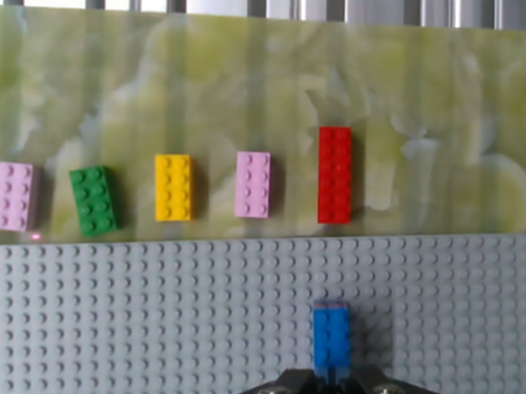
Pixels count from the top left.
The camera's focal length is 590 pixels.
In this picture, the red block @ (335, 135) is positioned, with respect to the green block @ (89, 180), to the right.
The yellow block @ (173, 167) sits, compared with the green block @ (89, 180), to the right in the photo.
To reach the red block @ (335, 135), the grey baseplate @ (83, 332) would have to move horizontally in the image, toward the right.
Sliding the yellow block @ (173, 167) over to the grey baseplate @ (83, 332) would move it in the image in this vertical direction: down.
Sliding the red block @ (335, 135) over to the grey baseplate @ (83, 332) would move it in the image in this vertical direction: down.
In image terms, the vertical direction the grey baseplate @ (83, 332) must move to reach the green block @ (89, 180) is up.
